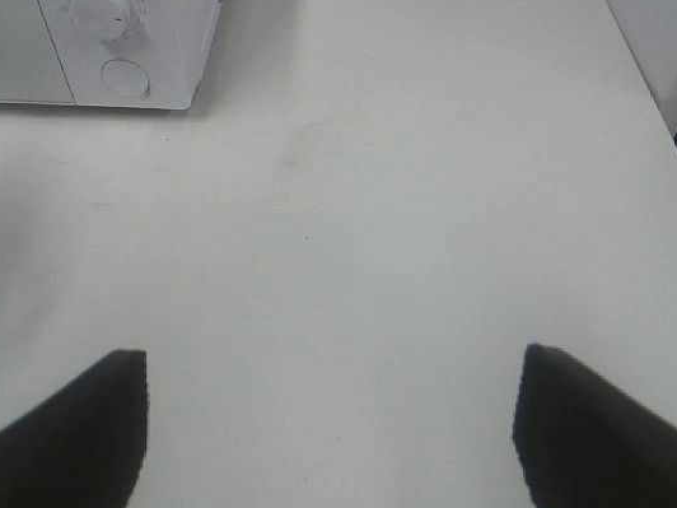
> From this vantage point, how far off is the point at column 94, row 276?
41.6 centimetres
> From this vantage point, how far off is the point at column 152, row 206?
45.8 centimetres
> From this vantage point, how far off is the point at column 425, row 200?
47.1 centimetres
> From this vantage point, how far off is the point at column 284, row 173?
48.4 centimetres
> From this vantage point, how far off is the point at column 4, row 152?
48.9 centimetres
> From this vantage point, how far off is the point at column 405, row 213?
46.2 centimetres
